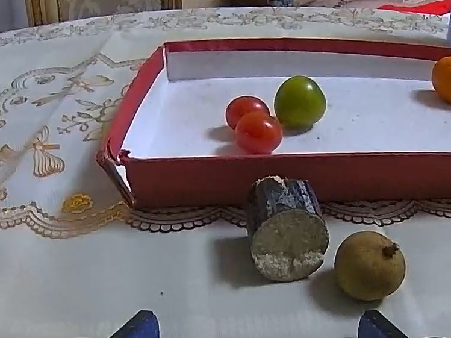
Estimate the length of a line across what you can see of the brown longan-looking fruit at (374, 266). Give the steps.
True size ≈ 2.9 cm
Endpoints: (334, 266), (406, 266)
Apparent size = 406 - 334 = 72 px
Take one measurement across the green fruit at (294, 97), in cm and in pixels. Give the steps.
True size ≈ 3.6 cm
Endpoints: (284, 80), (312, 125)
Apparent size = √((312 - 284)² + (125 - 80)²) = 53 px
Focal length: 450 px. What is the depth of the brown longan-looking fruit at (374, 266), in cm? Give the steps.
Depth = focal length × true size / apparent size = 450 × 2.9 / 72 = 18.1 cm
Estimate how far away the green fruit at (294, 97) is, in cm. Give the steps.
Depth = focal length × true size / apparent size = 450 × 3.6 / 53 = 30.6 cm
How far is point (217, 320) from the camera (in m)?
0.17
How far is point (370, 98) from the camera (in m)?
0.35
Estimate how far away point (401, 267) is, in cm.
17.6
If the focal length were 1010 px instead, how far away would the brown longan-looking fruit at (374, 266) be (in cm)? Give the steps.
Depth = focal length × true size / apparent size = 1010 × 2.9 / 72 = 40.7 cm
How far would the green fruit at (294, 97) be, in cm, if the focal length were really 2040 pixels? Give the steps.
Depth = focal length × true size / apparent size = 2040 × 3.6 / 53 = 138.6 cm
